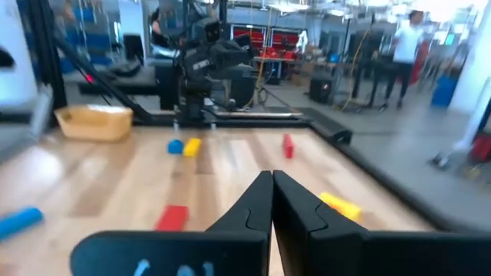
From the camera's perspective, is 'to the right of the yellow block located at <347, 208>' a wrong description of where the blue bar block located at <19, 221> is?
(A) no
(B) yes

B

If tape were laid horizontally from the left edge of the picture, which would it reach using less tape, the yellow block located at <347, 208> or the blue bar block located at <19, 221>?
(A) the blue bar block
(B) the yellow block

A

